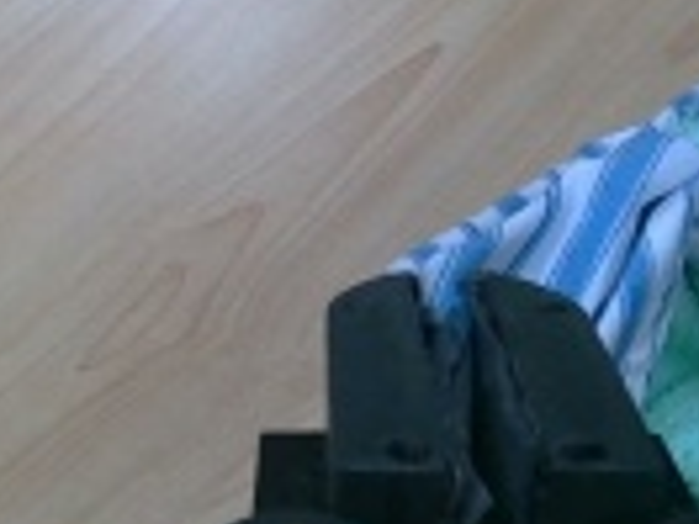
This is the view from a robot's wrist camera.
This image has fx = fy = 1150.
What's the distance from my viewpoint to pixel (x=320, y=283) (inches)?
Close to 11.0 in.
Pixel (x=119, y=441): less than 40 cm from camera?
Yes.
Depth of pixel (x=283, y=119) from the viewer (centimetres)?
It's roughly 31.0 cm from the lens.
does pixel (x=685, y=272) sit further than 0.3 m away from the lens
No.
